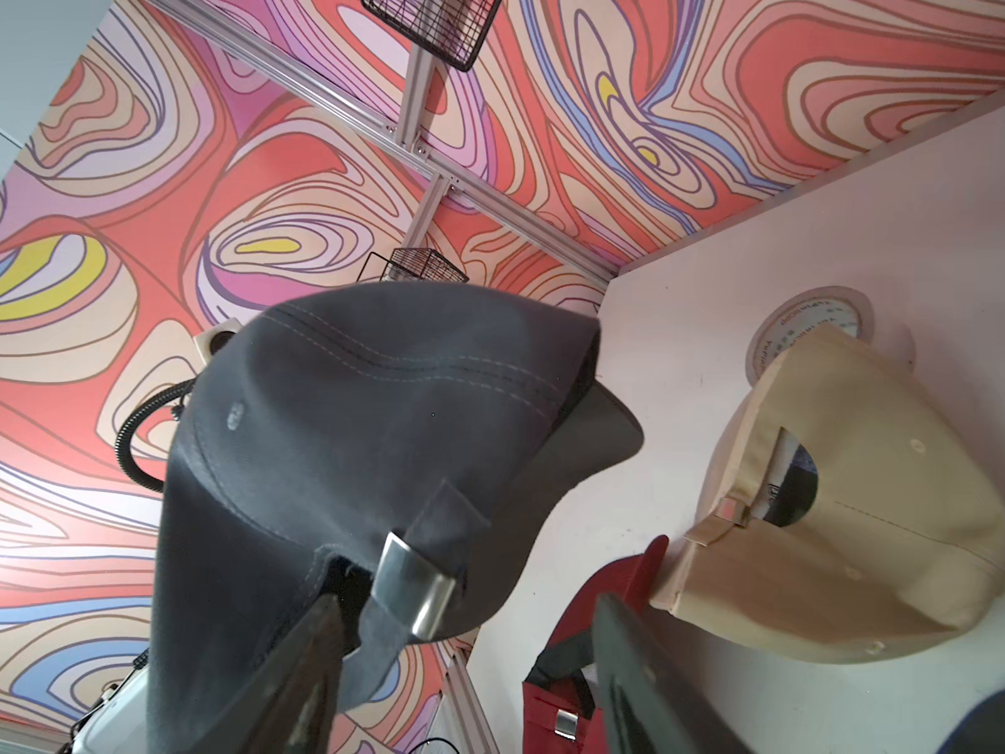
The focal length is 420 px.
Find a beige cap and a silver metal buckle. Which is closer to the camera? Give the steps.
Beige cap: at (879, 577), depth ≈ 25.5 cm
Silver metal buckle: at (564, 721), depth ≈ 38.8 cm
Depths: 25.5 < 38.8
Closer: beige cap
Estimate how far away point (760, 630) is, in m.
0.23
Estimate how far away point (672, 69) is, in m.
0.46
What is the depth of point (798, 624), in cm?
23.6
